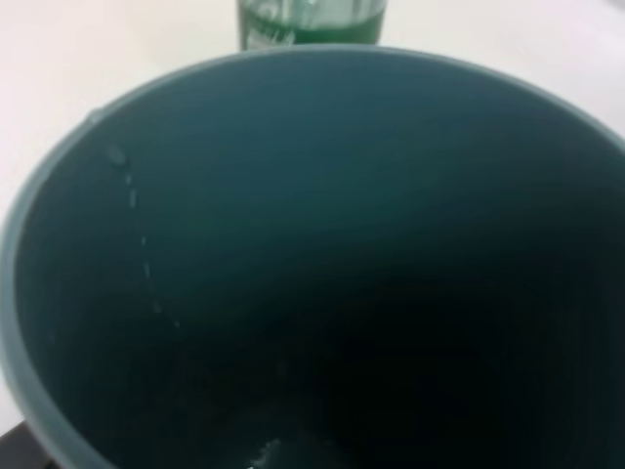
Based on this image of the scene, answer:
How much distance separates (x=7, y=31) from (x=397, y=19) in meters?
0.226

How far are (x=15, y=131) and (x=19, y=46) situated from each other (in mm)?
71

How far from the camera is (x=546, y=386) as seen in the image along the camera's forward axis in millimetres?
101

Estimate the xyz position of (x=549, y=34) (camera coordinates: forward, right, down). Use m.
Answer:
(0.374, 0.146, -0.125)

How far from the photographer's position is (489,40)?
1.190 feet

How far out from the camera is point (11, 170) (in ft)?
0.887

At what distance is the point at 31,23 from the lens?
1.124 feet

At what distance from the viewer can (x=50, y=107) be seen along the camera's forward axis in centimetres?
30.0

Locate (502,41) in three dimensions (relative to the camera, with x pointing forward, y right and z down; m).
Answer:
(0.363, 0.114, -0.117)

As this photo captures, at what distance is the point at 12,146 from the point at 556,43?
0.312 meters

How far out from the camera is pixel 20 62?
32.1 cm

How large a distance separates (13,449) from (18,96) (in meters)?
0.268

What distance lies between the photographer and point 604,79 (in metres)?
0.351

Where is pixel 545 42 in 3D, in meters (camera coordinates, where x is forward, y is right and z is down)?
(0.368, 0.141, -0.118)

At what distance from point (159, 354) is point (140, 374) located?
0.73 inches

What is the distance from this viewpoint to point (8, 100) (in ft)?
0.986

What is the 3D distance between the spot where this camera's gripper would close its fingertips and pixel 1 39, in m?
0.307

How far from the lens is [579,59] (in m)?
0.362

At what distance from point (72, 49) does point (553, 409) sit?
316mm
